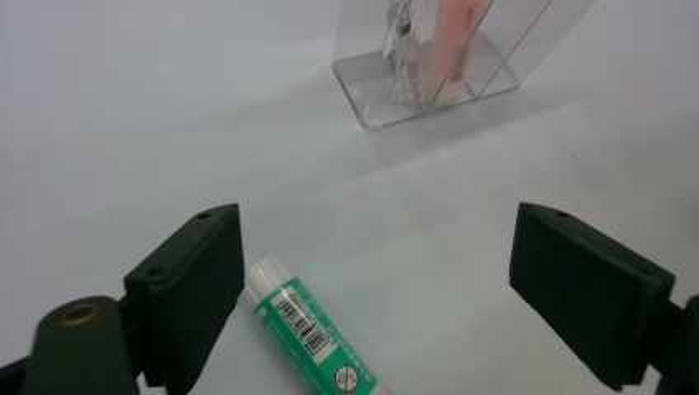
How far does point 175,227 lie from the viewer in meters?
0.179

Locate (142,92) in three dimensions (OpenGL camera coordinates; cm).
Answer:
(-12.0, 6.1, -20.6)

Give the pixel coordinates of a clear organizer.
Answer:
(429,74)

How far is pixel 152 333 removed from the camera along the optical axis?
64 millimetres

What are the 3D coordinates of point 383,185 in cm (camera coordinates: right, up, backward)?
(1.9, 0.7, -20.7)

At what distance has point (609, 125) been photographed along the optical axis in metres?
0.254

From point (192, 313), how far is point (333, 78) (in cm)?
19.2

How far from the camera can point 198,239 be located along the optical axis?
0.255 feet

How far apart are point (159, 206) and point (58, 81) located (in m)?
0.099

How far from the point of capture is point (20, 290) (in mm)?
157

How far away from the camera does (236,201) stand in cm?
18.9

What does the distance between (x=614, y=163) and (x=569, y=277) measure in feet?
0.717

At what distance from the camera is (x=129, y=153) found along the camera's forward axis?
7.49 inches

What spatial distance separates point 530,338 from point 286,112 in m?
0.184

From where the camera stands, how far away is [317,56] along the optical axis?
0.781 ft

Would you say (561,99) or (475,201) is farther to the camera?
(561,99)

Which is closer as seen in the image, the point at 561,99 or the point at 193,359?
the point at 193,359
